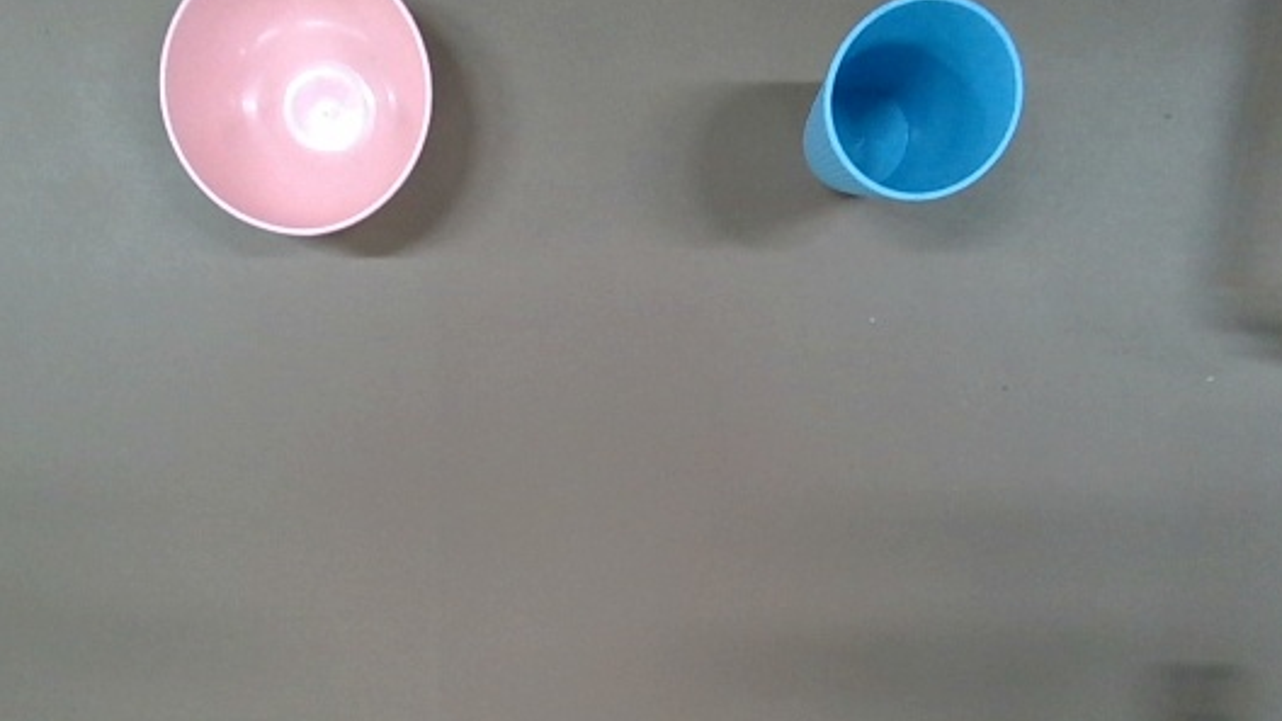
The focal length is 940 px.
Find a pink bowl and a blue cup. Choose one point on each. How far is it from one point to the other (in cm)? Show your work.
Pink bowl: pixel (292, 54), depth ≈ 49.5 cm
Blue cup: pixel (919, 103), depth ≈ 47.2 cm
Difference in the image plane ≈ 32.5 cm
Depth difference = 49.5 - 47.2 = 2.3 cm
Distance = √(difference in the image plane² + depth difference²) = √(32.5² + 2.3²) = 32.6 cm
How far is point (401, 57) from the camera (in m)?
0.477
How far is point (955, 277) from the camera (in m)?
0.508
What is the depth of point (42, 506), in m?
0.567
